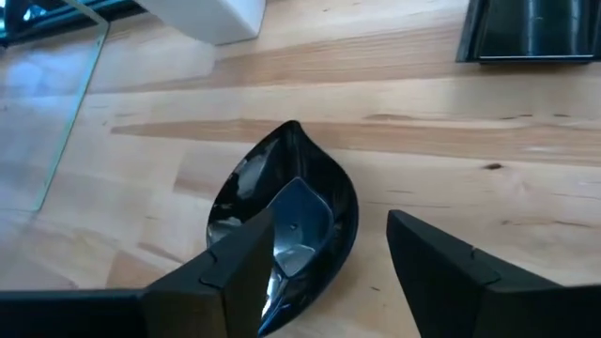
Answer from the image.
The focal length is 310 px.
Along where the gripper points, the separation between its tips and the glossy black leaf-shaped dish at (286, 178) is 7.1 cm.
Measured left/right from the fingertips, the glossy black leaf-shaped dish at (286, 178) sits 2.2 cm to the left.
